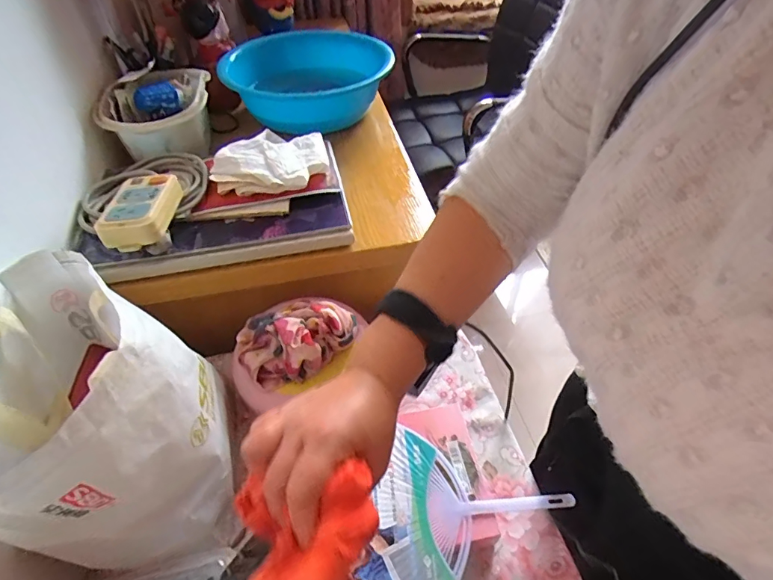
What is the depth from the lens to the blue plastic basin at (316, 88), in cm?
90.4
